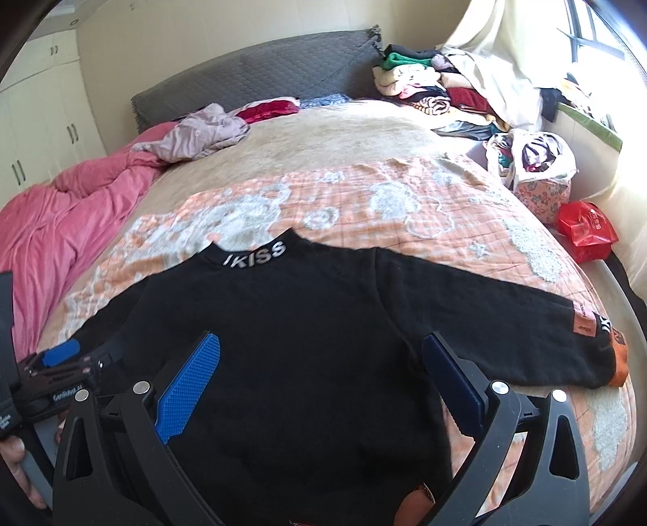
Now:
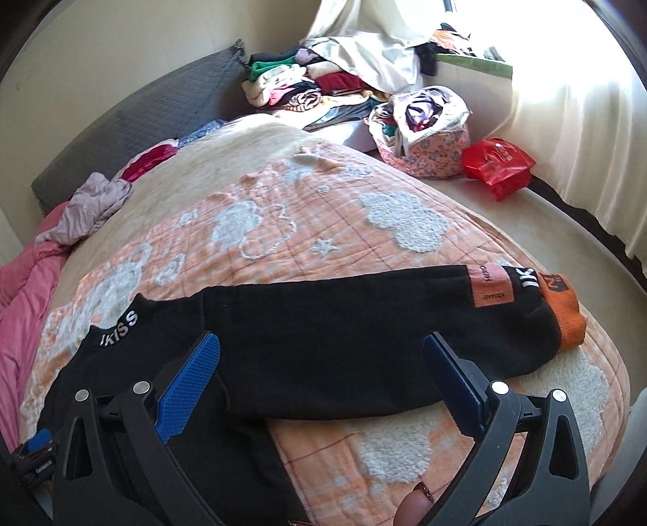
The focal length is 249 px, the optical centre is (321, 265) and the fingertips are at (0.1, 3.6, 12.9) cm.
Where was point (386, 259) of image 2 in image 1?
[524, 277]
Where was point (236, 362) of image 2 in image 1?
[411, 319]
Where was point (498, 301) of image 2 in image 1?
[586, 333]
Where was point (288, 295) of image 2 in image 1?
[456, 278]
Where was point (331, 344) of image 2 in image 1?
[488, 325]
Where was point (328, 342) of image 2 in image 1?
[486, 323]
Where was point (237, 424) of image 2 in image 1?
[415, 370]
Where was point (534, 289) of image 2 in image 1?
[607, 334]
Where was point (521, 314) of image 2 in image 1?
[597, 346]
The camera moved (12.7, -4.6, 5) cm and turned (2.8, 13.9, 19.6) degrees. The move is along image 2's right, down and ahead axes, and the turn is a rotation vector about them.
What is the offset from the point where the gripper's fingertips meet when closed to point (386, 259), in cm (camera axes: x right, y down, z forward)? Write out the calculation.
Same point in image 1: (524, 277)
Lens distortion: too large to triangulate
Estimated depth ≈ 26.3 cm
Right of the camera ≈ 7.1 cm
Down from the camera ≈ -0.6 cm
Offset = (right, down, depth) - fingertips = (7.1, -0.6, 26.3) - (0.1, 3.6, 12.9) = (7.0, -4.2, 13.4) cm
Between the fingers? no
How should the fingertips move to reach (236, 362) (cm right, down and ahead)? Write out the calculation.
Same point in image 1: (411, 319)
Lens distortion: too large to triangulate
Estimated depth ≈ 20.6 cm
Right of the camera ≈ -7.8 cm
Down from the camera ≈ 8.9 cm
Offset = (right, down, depth) - fingertips = (-7.8, 8.9, 20.6) - (0.1, 3.6, 12.9) = (-7.9, 5.3, 7.7) cm
Between the fingers? no
